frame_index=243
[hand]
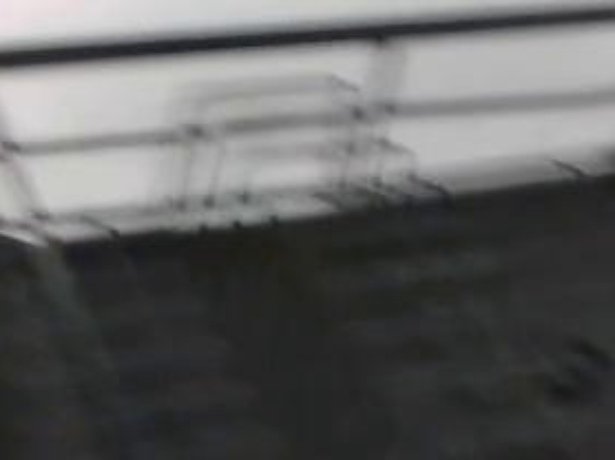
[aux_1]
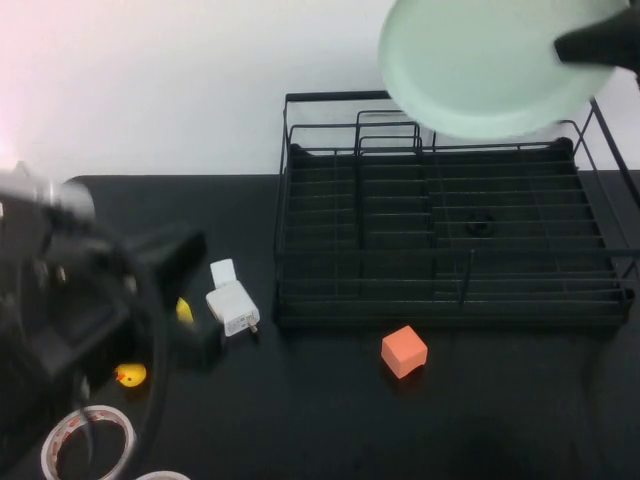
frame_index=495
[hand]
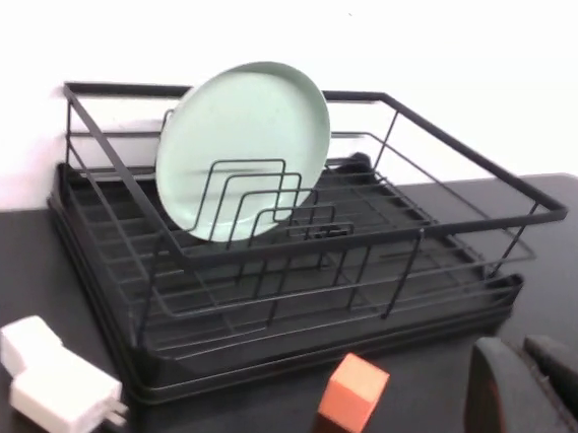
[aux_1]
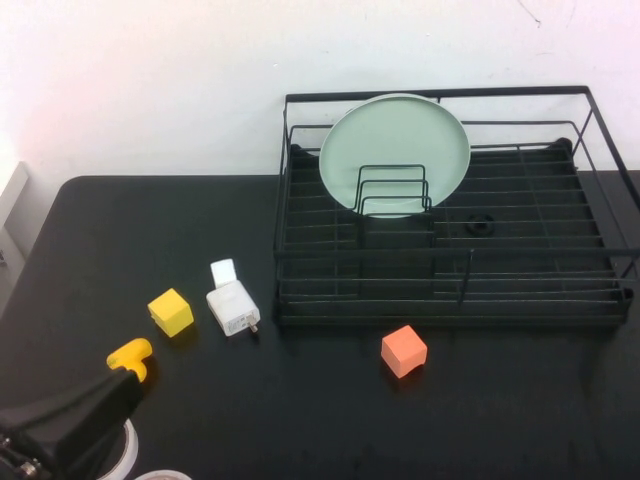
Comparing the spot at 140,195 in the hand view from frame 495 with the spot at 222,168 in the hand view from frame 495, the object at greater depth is the spot at 222,168 in the hand view from frame 495.
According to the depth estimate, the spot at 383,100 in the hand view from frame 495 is eighty-two centimetres from the camera.
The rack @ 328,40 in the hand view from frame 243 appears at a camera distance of sixty-six centimetres.
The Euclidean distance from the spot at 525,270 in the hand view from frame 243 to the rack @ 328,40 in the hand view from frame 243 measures eighteen centimetres.
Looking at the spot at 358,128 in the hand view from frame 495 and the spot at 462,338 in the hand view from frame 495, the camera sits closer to the spot at 462,338 in the hand view from frame 495.
